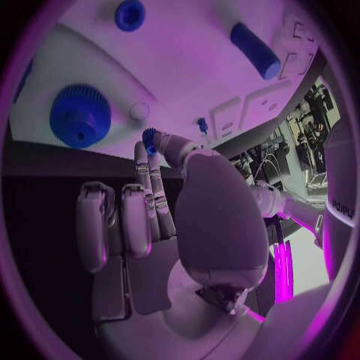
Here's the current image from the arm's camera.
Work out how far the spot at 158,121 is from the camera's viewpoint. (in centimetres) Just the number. 13.0
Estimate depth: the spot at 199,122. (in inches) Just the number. 6.2
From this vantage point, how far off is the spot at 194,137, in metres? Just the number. 0.212
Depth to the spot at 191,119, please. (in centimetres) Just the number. 15.1
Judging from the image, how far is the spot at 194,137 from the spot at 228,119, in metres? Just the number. 0.078
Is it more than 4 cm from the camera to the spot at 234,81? Yes.
